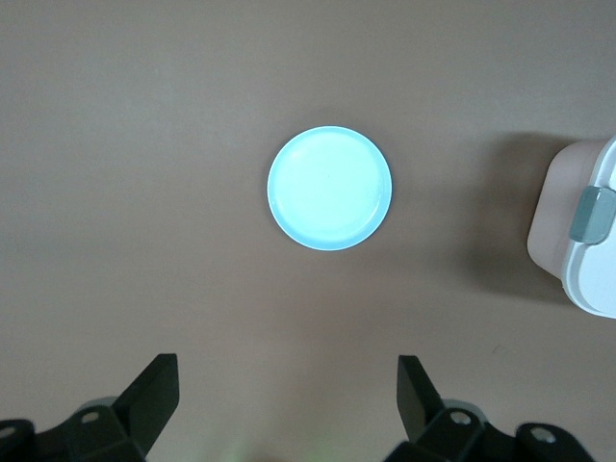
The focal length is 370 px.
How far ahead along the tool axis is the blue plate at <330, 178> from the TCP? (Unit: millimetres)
412 mm.
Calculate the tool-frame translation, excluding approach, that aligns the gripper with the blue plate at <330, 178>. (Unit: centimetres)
Right by 3.9 cm, up by 11.2 cm.
